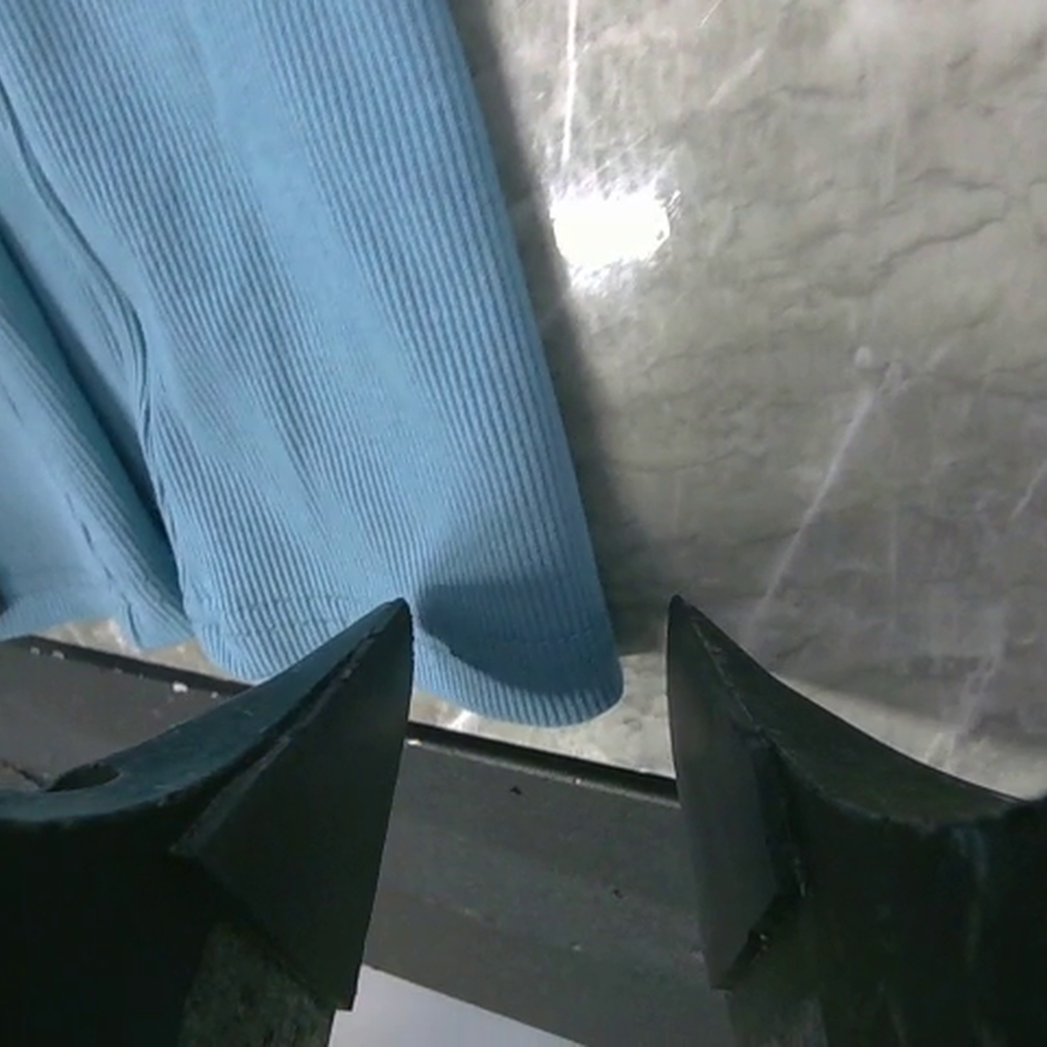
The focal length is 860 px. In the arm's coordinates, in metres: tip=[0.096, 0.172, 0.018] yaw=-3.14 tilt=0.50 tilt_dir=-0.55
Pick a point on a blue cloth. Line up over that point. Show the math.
Blue cloth: pixel (197, 360)
Where the gripper would land: (536, 625)
Error right in the picture ~ -0.067 m
Error up in the picture ~ 0.036 m
Picture right, in the arm's axes = (cos(yaw), sin(yaw)) = (cos(-3.14), sin(-3.14)) = (-1.000, -0.002)
Picture up, in the arm's axes = (-sin(yaw), cos(yaw)) = (0.002, -1.000)
Move = error right * picture right + error up * picture up = -0.067 * (-1.000, -0.002) + 0.036 * (0.002, -1.000) = (0.067, -0.036) m
New position = tip + move = (0.096, 0.172) + (0.067, -0.036) = (0.163, 0.136) m
Length of the move = sqrt(0.067**2 + (-0.036)**2) = 0.076 m
Lined up before the move (within 0.02 m)? 0.076 >= 0.02, so no
